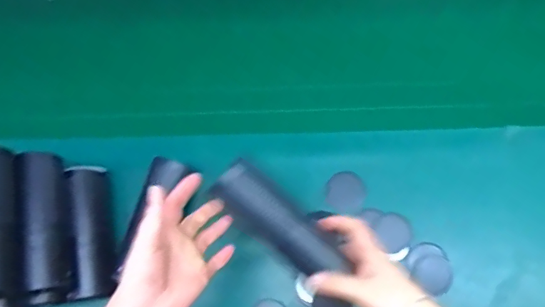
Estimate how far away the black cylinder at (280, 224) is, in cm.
48.5
